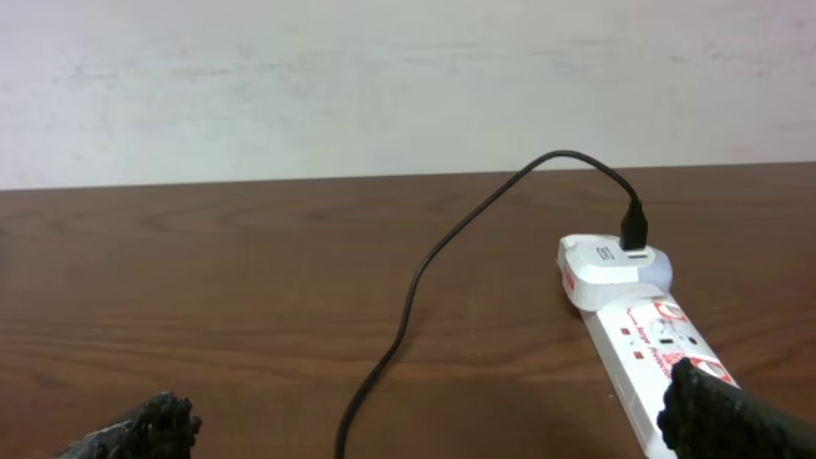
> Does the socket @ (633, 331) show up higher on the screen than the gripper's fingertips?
Yes.
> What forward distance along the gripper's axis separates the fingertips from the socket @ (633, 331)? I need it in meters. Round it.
Approximately 0.19 m.
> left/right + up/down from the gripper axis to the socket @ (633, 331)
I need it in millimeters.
It's 148 mm to the right and 111 mm down in the gripper's frame.
